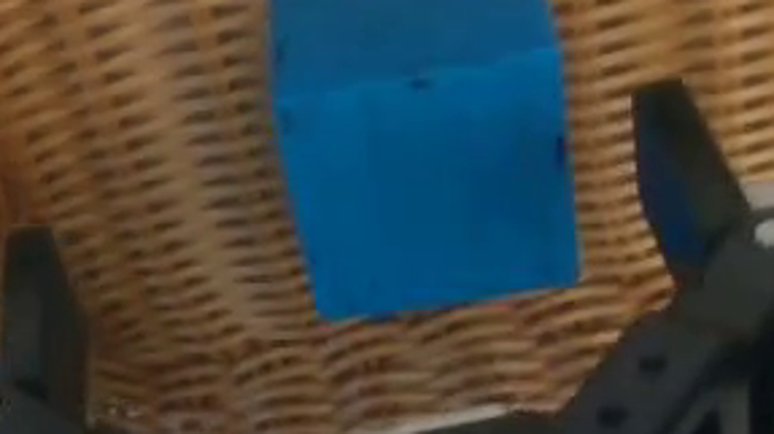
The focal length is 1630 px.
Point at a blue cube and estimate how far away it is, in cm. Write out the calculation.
Position in the image: (422, 119)
Edges: (279, 149), (563, 99)
Span in pixels = sqrt((563 - 279)^2 + (149 - 99)^2) = 288 px
True span: about 4.9 cm
Depth = focal length * true span / span in pixels = 1630 * 4.9 / 288 = 27.7 cm
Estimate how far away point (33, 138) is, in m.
0.355
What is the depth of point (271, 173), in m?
0.354
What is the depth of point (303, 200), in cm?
30.0
